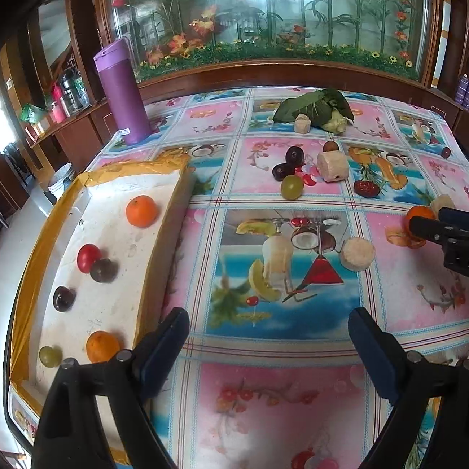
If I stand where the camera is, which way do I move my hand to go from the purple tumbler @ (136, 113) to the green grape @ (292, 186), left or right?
right
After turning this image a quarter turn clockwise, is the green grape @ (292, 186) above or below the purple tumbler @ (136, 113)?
below
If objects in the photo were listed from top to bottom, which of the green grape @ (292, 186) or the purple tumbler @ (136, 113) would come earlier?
the purple tumbler
